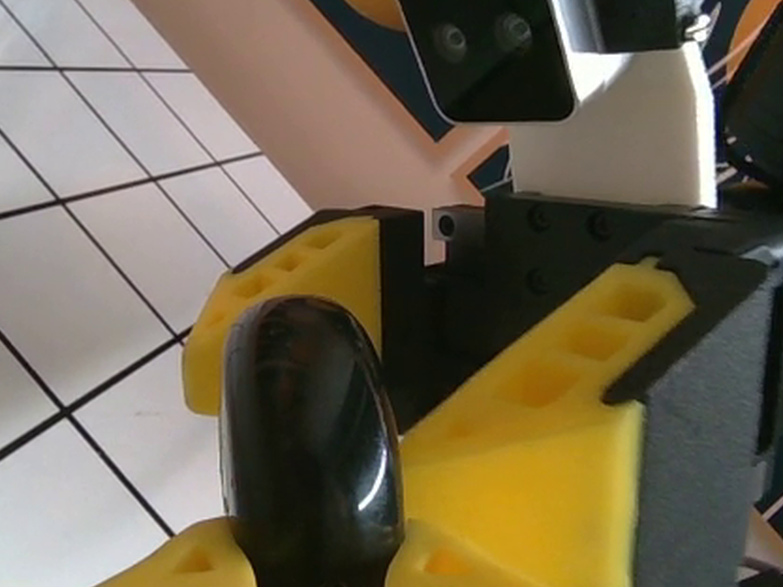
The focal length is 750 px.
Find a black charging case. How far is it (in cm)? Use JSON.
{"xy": [310, 445], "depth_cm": 8.1}
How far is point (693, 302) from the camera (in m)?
0.12
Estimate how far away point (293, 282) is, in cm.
17.2
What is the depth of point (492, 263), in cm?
18.6
